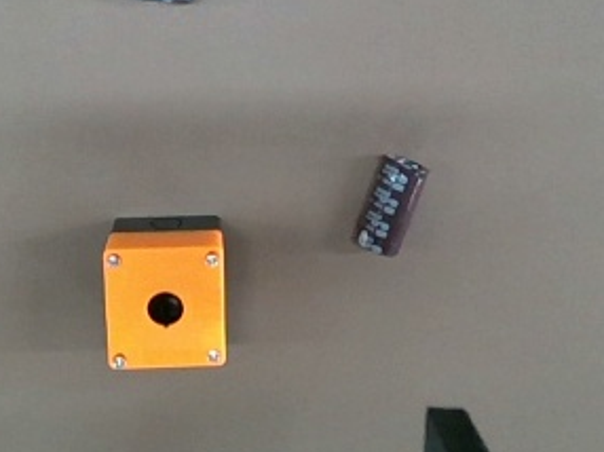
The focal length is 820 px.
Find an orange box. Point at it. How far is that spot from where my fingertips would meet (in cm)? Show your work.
Where the fingertips would meet: pixel (192, 427), depth: about 16.4 cm
Orange box: pixel (163, 262), depth: about 48.9 cm
Forward = object depth - fingertip depth = 48.9 - 16.4 = 32.5 cm
Right of the fingertips: about -3.8 cm
Down from the fingertips: about 2.0 cm
Total distance = sqrt(forward^2 + right^2 + down^2) = sqrt(32.5^2 + (-3.8)^2 + 2.0^2) = 32.8 cm
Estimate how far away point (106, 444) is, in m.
0.579
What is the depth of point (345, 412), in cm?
58.3
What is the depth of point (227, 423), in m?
0.580
